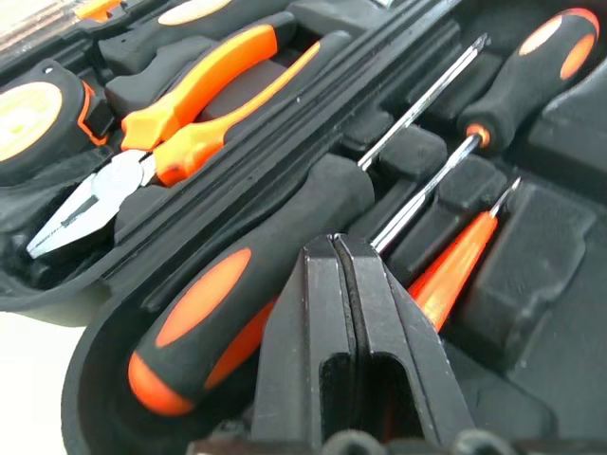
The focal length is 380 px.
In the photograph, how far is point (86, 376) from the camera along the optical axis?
89 mm

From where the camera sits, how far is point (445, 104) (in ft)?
0.466

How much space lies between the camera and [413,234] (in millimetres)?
109

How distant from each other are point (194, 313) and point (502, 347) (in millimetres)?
78

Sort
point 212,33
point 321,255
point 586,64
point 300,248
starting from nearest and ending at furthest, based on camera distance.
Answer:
point 321,255
point 300,248
point 586,64
point 212,33

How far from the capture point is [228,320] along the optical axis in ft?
0.307

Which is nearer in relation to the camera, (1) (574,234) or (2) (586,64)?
(1) (574,234)

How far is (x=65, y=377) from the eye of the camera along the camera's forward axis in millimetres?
89

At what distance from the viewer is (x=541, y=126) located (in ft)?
0.415

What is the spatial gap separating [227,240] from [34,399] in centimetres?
7.9

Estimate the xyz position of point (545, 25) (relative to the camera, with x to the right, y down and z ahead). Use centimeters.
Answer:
(9.9, -8.4, 15.2)

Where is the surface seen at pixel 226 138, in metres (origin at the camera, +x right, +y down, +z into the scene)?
(-0.028, -0.033, 0.135)

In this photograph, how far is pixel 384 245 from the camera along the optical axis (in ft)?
0.357

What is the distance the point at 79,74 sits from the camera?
7.07 inches

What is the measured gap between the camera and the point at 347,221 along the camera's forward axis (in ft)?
0.371

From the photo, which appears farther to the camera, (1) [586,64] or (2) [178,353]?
(1) [586,64]

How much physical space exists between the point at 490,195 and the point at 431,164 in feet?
0.067

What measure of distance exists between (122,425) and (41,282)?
60 mm

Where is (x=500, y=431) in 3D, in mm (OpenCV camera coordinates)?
(48, 50, 91)

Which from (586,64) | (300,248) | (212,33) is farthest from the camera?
(212,33)

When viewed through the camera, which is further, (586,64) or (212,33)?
(212,33)

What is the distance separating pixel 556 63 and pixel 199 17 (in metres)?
0.156

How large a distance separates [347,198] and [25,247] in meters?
0.107
